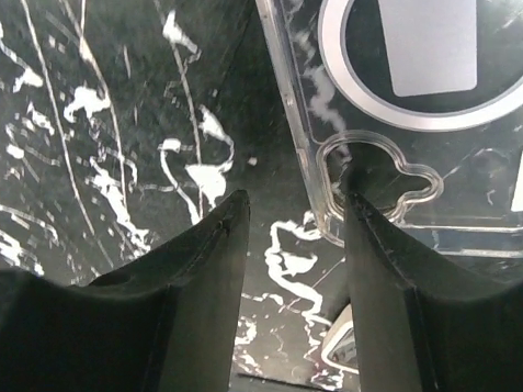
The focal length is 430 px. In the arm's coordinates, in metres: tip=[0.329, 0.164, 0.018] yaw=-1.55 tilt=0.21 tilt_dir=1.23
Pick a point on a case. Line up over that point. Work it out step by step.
Case: pixel (456, 20)
Where the gripper would land: (297, 190)
Offset right in the picture ≈ 0.036 m
Offset up in the picture ≈ 0.071 m
Picture right, in the arm's axes = (cos(yaw), sin(yaw)) = (cos(-1.55), sin(-1.55)) = (0.021, -1.000)
Picture up, in the arm's axes = (-sin(yaw), cos(yaw)) = (1.000, 0.021)
Move = offset right × picture right + offset up × picture up = 0.036 × (0.021, -1.000) + 0.071 × (1.000, 0.021) = (0.072, -0.035) m
Goal = tip + move = (0.329, 0.164) + (0.072, -0.035) = (0.401, 0.129) m
Distance to move = √(0.072² + (-0.035)²) = 0.080 m
Lined up before the move (within 0.02 m)? 0.080 ≥ 0.02, so no
